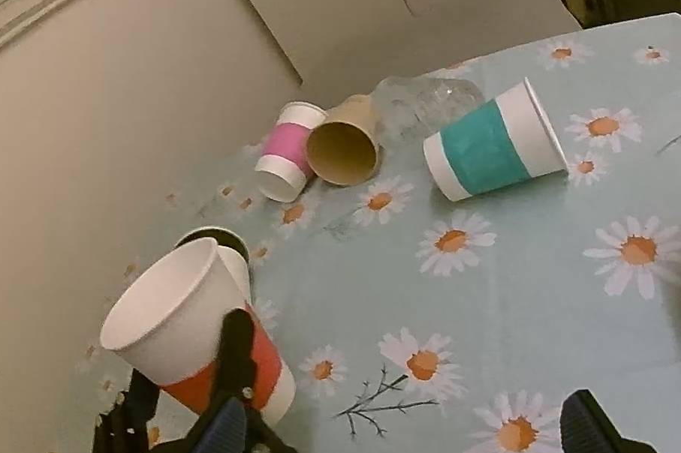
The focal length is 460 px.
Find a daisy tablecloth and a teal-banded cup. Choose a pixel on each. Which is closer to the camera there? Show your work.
Daisy tablecloth: at (518, 306), depth ≈ 27.1 cm
Teal-banded cup: at (492, 152), depth ≈ 30.1 cm
Comparison: 27.1 < 30.1
Closer to the camera: daisy tablecloth
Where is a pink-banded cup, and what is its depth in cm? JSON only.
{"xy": [289, 148], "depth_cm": 44.5}
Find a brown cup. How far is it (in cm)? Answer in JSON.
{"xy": [345, 148], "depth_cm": 43.8}
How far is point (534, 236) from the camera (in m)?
0.299
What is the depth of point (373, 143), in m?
0.404
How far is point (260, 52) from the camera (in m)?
1.482
